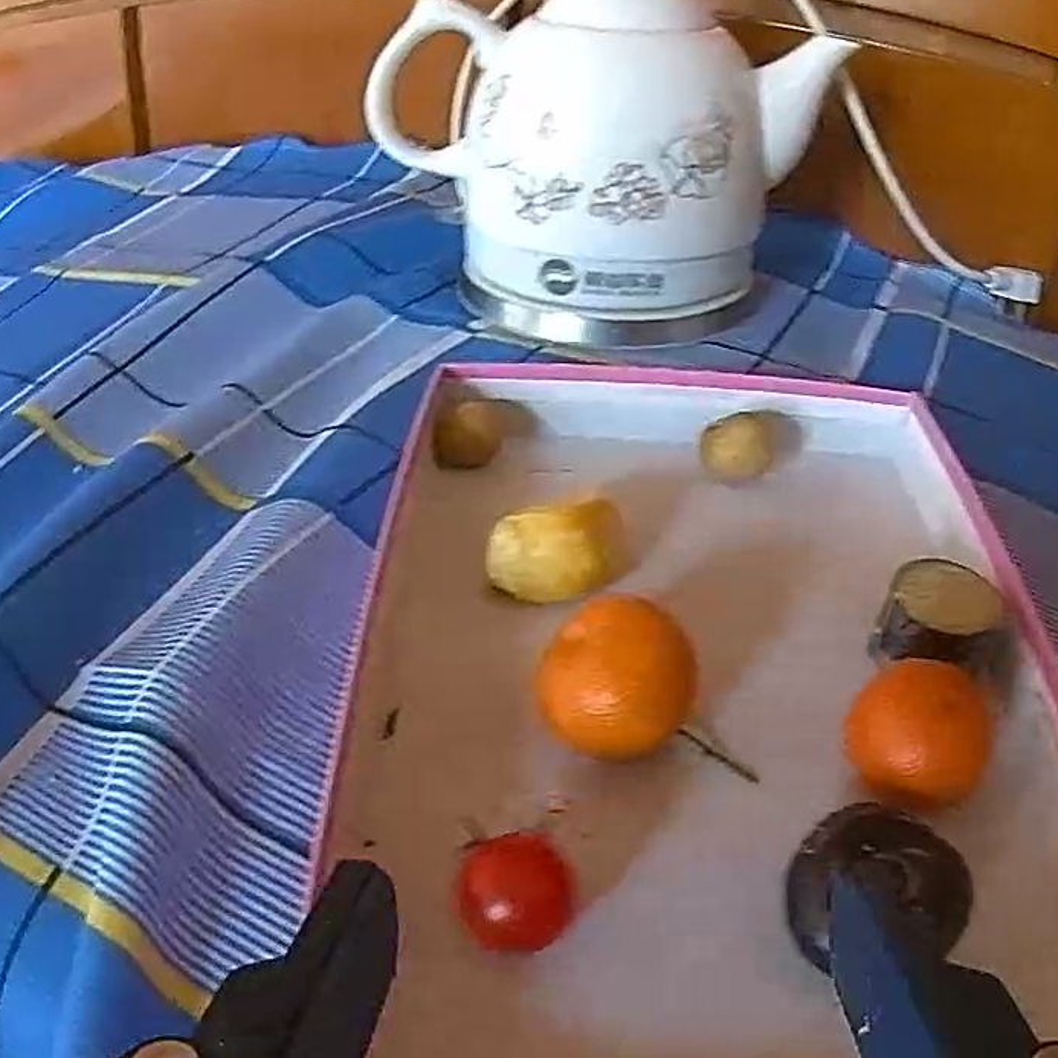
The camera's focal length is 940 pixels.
Is it correct to say that the white kettle at 611,150 sits farther from the camera than the red tomato at 515,893?

yes

With sorted(objs, key=lambda o: -o.x), would the pink-rimmed tray at 368,701 appear before or after a detection at the image's centre column?

after

Suppose the wrist-camera picture is spun 180 degrees. Of the white kettle at 611,150 or the yellow fruit at 553,550, which ends up closer to the image's top?

the yellow fruit

Suppose the image is mirrored top-to-bottom; is the white kettle at 611,150 then positioned lower in it than the red tomato at 515,893?

yes

Should the photographer's focus distance for the white kettle at 611,150 be set farther or nearer compared with that for the red tomato at 515,893?

farther

